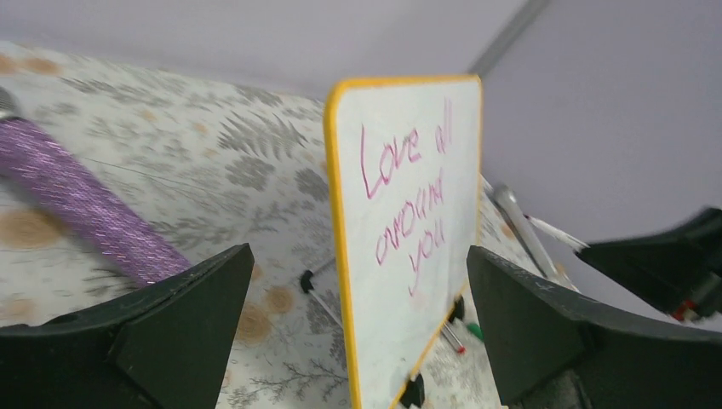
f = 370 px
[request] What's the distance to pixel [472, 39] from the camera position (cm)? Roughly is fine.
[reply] Estimated at 82 cm.
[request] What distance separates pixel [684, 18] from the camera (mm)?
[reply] The camera is 668 mm from pixel [684, 18].
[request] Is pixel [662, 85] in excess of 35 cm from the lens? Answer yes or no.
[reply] yes
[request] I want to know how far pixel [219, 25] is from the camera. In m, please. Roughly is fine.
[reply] Close to 0.50 m.
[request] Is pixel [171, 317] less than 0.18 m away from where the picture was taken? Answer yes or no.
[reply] yes
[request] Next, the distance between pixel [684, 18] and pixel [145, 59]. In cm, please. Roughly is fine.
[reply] My estimate is 91 cm.
